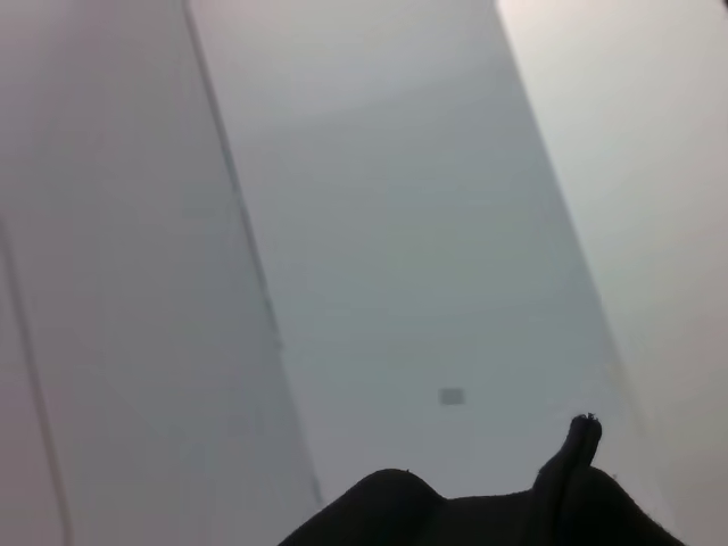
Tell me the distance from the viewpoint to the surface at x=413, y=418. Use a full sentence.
The surface at x=413, y=418 is at a depth of 89.0 centimeters.
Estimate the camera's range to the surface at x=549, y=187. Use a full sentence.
The range from the camera to the surface at x=549, y=187 is 87.0 centimeters.
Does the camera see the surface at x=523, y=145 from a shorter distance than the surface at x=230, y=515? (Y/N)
N
